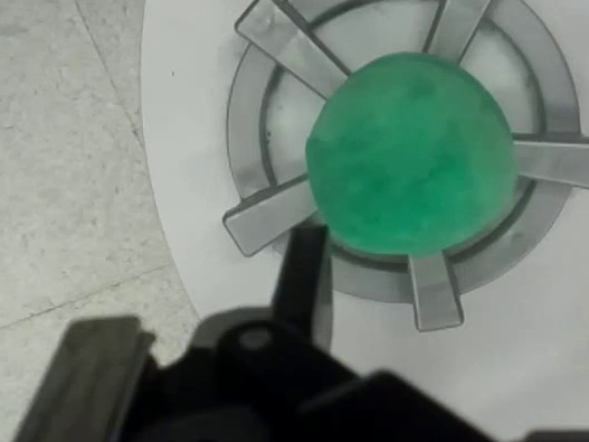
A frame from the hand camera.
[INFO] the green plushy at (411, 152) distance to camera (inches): 10.4
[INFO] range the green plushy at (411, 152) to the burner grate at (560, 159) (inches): 2.2
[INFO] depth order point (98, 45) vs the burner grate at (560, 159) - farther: point (98, 45)
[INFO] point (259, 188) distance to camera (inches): 12.4
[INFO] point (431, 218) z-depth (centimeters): 26.6
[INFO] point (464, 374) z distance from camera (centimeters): 32.4
